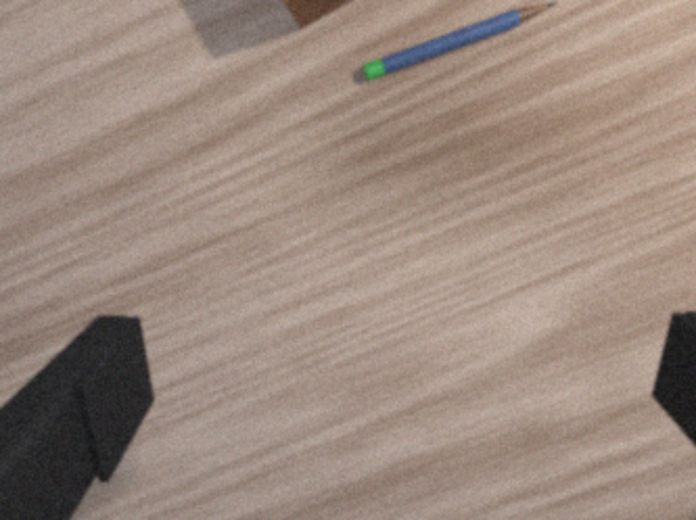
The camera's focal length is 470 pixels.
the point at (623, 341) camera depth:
290 millimeters
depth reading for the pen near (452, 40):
246 millimeters
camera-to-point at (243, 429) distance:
319 millimeters
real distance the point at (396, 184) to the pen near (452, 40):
86 millimeters
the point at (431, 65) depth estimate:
259 millimeters
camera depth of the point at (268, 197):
283 millimeters
